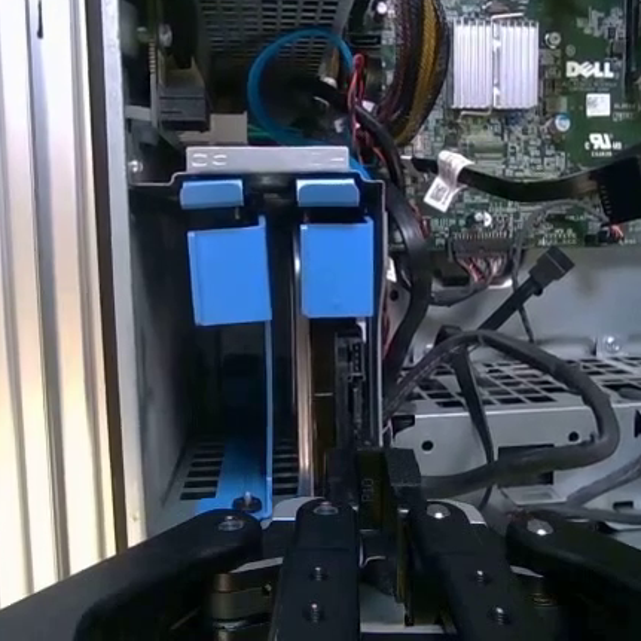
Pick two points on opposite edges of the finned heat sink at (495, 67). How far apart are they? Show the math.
True size ≈ 4.3 cm
Opposite edges: (495, 20), (495, 109)
Size in pixels = 109 − 20 = 89 px
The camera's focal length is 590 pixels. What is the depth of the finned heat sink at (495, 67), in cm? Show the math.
Depth = focal length × true size / size in pixels = 590 × 4.3 / 89 = 28.5 cm
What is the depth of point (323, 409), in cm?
17.2
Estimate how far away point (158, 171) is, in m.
0.177
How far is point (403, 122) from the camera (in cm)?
23.5
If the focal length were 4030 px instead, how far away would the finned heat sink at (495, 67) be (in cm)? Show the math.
Depth = focal length × true size / size in pixels = 4030 × 4.3 / 89 = 194.7 cm
